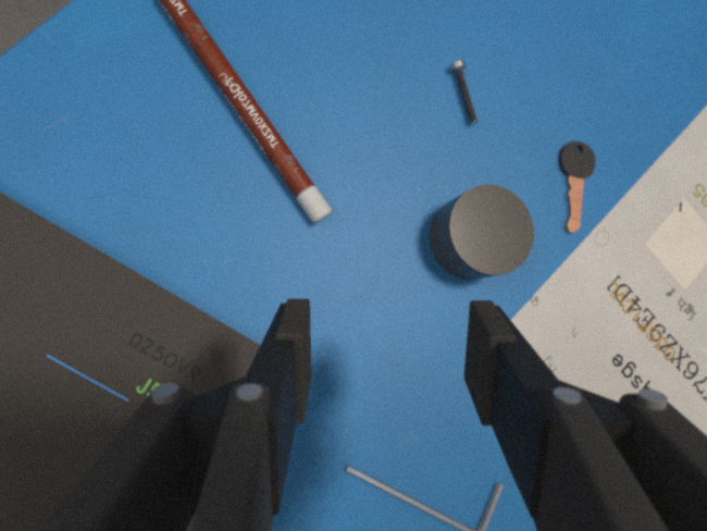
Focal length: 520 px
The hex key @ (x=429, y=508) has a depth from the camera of 224 mm.
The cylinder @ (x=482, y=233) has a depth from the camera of 222 mm.
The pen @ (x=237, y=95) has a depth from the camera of 219 mm.
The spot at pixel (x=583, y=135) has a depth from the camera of 269 mm.
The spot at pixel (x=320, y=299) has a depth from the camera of 227 mm.
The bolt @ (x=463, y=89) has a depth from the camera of 250 mm.
